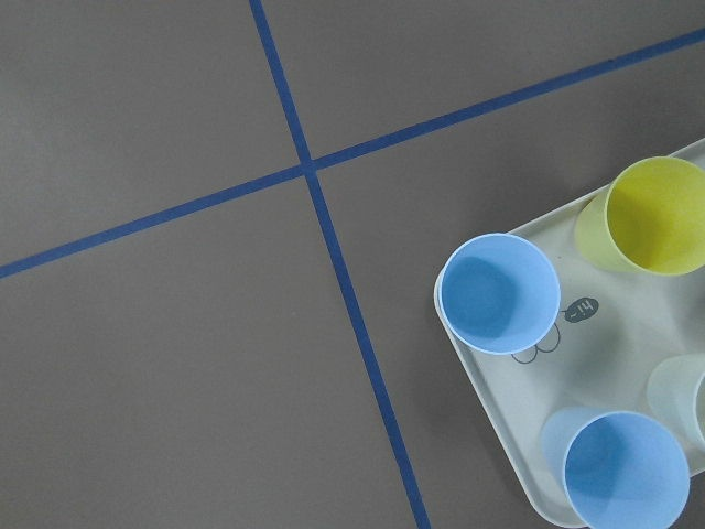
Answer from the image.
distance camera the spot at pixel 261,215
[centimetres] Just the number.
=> 42.7
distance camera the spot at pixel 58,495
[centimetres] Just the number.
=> 41.5
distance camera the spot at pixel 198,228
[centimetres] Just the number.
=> 42.9
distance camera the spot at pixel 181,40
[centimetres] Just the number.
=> 44.7
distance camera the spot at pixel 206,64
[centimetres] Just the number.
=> 44.3
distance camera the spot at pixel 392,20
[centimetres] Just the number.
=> 43.7
